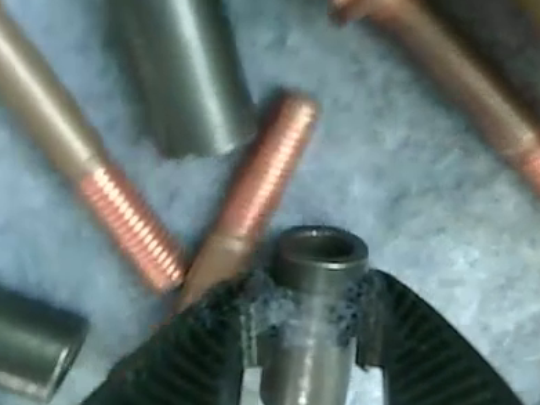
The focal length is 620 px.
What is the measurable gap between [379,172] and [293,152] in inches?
0.61

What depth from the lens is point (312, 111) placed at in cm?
10.5

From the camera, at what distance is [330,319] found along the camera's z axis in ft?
0.347

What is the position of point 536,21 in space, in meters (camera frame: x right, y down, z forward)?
(0.043, -0.029, 0.096)

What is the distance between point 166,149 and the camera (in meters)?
0.109

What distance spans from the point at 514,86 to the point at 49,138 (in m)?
0.079

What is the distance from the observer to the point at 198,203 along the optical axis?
11.5 cm

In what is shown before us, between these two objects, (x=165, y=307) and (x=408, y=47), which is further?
(x=165, y=307)

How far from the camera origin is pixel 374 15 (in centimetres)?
9.6

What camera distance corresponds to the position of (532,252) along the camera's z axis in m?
0.112

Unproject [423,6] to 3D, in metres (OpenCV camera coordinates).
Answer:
(0.024, -0.031, 0.095)

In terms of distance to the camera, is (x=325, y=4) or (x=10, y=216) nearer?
(x=325, y=4)

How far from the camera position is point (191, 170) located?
113 millimetres

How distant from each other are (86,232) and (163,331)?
2.7cm

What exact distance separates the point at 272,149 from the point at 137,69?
2.6 centimetres

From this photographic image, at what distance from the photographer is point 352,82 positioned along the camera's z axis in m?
0.102

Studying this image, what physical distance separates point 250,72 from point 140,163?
0.026 metres

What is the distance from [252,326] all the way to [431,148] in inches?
1.71

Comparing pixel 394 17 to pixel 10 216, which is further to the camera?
pixel 10 216

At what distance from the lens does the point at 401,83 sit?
0.333 feet

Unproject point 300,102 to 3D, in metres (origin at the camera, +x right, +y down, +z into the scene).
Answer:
(0.005, -0.017, 0.104)
